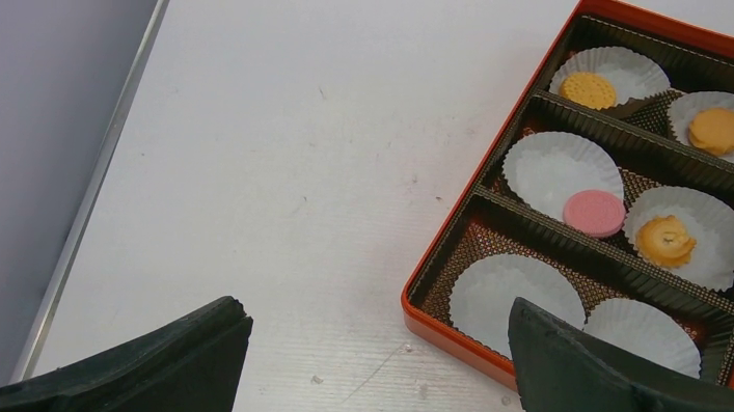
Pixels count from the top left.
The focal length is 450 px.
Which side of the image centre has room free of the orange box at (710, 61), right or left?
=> left
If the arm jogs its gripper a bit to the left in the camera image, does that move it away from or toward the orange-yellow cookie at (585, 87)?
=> away from
